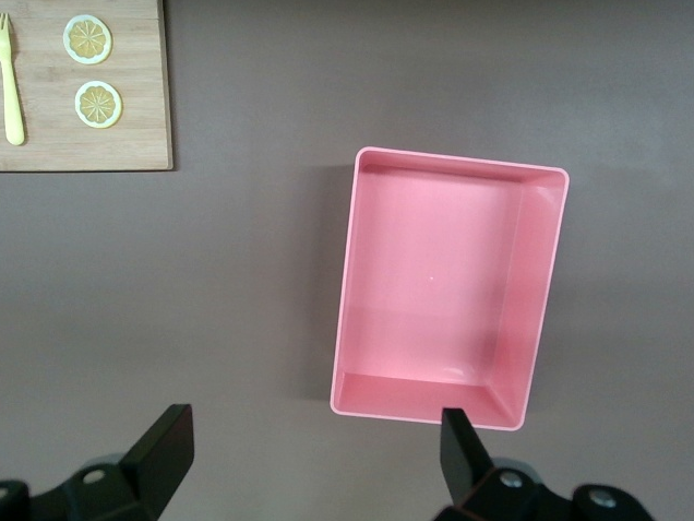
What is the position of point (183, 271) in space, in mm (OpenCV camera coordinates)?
(-229, 15, 593)

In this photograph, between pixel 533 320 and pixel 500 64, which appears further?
pixel 500 64

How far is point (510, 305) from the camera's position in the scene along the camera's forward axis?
0.58 m

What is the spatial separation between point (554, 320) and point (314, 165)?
40.2cm

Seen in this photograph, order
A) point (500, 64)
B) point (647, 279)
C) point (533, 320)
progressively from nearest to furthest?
1. point (533, 320)
2. point (500, 64)
3. point (647, 279)

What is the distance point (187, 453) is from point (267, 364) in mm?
478

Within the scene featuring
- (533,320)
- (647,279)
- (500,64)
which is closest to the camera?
(533,320)

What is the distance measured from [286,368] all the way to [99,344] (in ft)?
0.90

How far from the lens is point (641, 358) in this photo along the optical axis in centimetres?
60.4

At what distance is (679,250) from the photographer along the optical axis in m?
0.58

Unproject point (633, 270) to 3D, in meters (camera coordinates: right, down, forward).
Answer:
(0.401, 0.014, 0.585)

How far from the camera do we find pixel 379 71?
0.55 m

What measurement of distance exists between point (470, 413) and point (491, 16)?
0.51m

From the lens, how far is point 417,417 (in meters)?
0.52

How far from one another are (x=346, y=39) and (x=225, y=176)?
239mm

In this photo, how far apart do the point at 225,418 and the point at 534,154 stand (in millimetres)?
578

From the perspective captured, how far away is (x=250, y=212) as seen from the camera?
0.58 m

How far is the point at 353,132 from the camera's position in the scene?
562 millimetres

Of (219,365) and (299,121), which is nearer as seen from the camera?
(299,121)

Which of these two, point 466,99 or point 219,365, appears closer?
point 466,99

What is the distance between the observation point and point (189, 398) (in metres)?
0.62

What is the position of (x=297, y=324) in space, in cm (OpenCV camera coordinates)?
(-7.1, 9.2, 60.4)

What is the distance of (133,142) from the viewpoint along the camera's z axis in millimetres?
553
